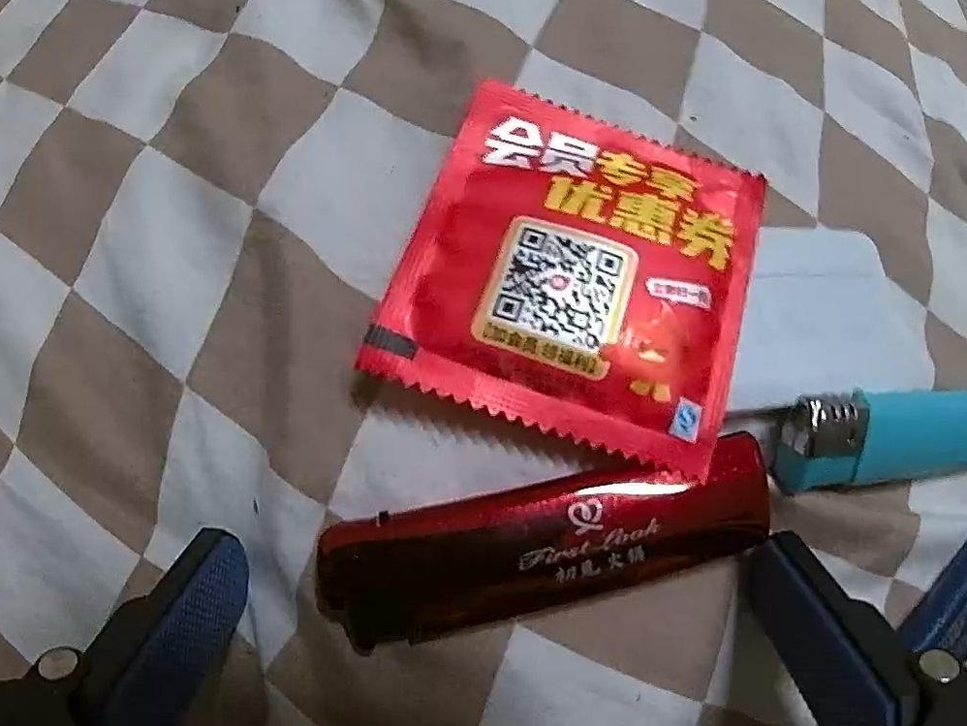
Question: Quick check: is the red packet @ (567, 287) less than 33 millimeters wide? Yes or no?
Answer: No.

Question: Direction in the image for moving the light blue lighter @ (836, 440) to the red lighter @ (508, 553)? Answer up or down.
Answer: Down.

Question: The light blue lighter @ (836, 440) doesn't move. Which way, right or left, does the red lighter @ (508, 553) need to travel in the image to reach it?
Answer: Right.

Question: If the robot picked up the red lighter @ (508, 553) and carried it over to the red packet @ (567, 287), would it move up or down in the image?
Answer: Up.

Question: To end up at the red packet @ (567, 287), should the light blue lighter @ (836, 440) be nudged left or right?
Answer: Left.

